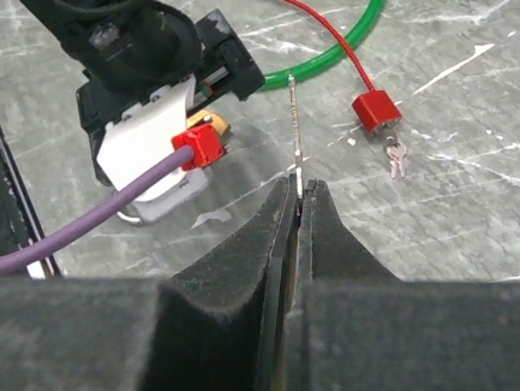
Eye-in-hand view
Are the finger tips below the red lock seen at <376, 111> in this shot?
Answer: yes
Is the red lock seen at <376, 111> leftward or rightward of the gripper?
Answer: right
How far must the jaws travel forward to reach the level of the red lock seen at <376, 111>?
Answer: 0.214 meters
